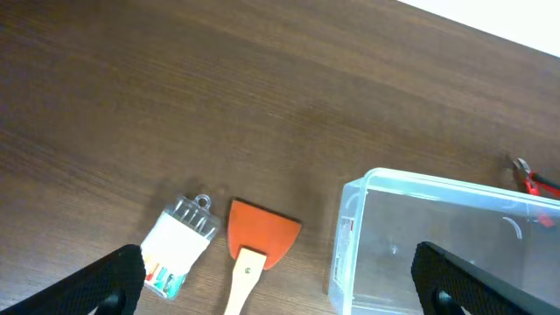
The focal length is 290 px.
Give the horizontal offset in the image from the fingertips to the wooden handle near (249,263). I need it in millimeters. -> 39 mm to the left
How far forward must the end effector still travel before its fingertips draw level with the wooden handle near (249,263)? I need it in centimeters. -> ~19.0 cm
